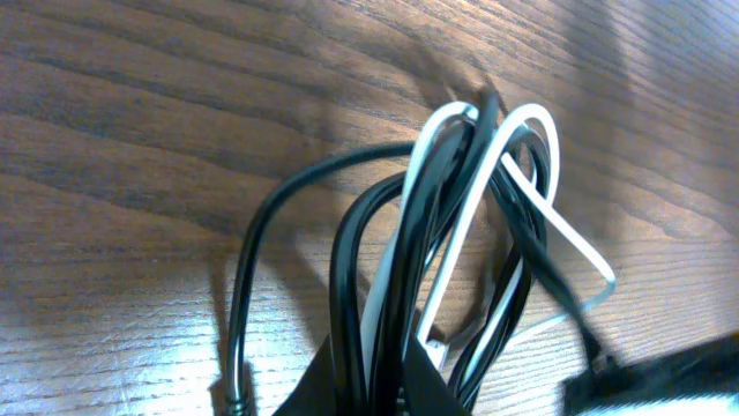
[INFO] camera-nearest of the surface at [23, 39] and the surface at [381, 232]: The surface at [23, 39].
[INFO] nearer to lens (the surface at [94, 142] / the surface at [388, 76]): The surface at [94, 142].
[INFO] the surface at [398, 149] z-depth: 14 cm.
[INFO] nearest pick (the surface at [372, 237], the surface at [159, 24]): The surface at [159, 24].
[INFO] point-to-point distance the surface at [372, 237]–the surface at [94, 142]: 9 cm.
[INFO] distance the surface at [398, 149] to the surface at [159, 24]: 8 cm.
